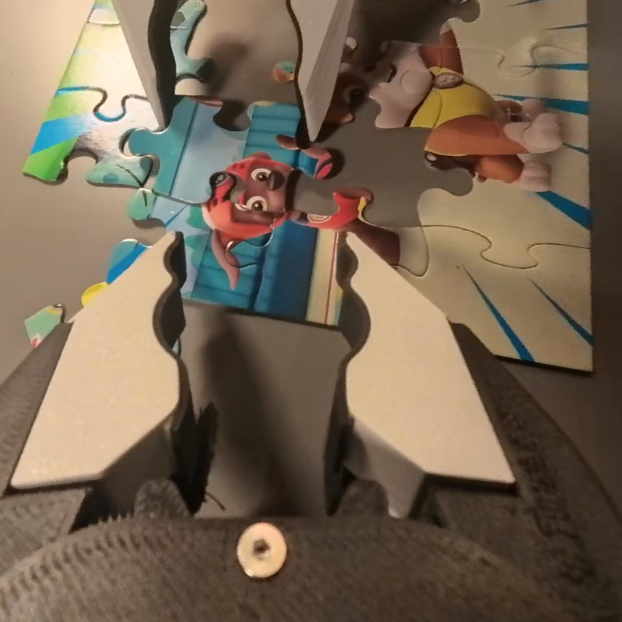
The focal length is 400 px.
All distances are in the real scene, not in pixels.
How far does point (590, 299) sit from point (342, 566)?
14.1cm

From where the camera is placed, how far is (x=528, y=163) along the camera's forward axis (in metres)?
0.164

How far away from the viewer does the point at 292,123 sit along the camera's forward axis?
169mm

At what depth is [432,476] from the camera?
68 mm

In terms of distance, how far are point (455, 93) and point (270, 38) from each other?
8.8 centimetres

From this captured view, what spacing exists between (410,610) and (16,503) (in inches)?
2.15

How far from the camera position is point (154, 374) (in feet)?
0.253

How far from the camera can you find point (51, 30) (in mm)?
182

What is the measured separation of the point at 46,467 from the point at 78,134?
0.165m

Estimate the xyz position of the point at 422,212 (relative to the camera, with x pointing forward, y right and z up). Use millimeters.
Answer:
(160, 42, 40)

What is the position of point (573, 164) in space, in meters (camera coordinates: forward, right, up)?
(0.164, 0.100, 0.058)

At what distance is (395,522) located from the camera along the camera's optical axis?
5.8cm

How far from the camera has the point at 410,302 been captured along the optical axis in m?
0.103

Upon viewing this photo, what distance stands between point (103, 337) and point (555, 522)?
0.085m

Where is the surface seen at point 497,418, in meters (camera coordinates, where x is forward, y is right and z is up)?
(0.078, 0.032, -0.018)

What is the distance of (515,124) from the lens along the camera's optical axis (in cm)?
16.8

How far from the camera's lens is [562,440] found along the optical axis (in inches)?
2.97
